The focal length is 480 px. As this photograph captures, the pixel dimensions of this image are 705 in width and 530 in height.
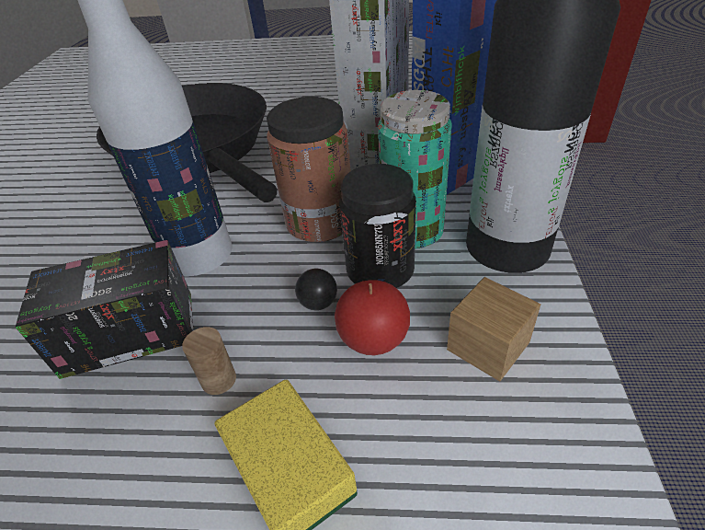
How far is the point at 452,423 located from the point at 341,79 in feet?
1.207

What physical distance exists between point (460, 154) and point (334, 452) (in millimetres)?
375

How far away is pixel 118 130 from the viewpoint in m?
0.396

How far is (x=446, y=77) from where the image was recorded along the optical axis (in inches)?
19.41

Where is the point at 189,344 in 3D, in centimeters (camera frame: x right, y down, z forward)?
(-12.7, 6.2, 37.3)

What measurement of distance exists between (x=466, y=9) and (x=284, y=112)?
197 mm

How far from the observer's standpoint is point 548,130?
37.3 cm

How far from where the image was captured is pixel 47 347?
39.5cm

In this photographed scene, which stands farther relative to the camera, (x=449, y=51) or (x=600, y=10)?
(x=449, y=51)

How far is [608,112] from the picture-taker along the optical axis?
7.486ft

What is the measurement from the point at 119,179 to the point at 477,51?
19.40 inches

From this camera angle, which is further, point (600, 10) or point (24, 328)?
point (24, 328)

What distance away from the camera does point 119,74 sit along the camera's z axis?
0.374m

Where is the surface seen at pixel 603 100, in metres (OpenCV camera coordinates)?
(1.184, -0.774, 2.244)

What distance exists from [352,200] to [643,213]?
197.7 cm

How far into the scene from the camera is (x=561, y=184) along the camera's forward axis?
1.356ft

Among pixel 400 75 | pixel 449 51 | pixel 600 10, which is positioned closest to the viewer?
pixel 600 10

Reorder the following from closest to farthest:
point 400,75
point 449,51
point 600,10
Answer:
point 600,10, point 449,51, point 400,75

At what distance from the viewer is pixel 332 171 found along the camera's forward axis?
475 millimetres

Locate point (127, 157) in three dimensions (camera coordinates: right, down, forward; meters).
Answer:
(-0.194, -0.092, 0.414)

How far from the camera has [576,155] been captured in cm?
40.3

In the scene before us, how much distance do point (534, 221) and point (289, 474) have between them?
29.8 cm
